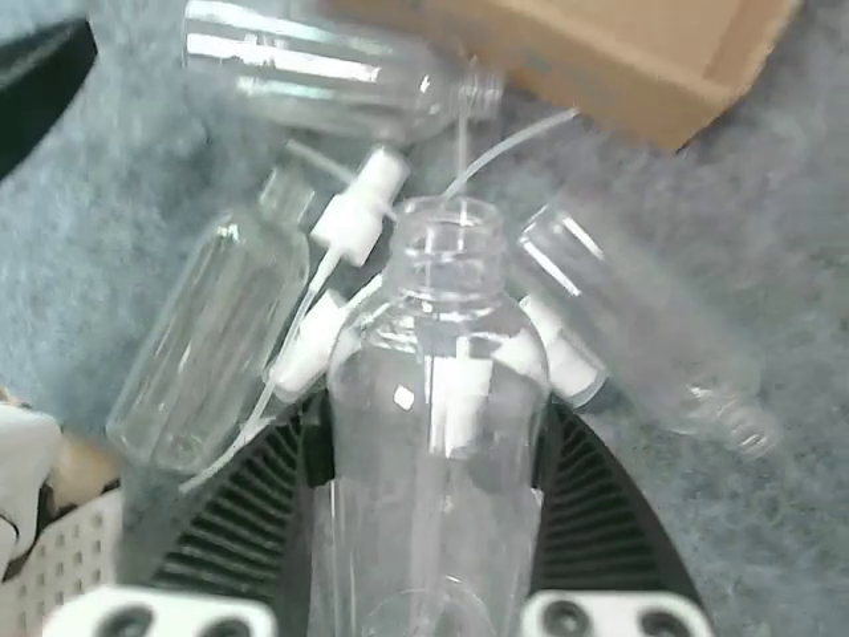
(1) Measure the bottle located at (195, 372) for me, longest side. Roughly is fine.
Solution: 13cm
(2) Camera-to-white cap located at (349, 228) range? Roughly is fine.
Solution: 22cm
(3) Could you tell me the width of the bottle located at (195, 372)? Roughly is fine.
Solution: 5cm
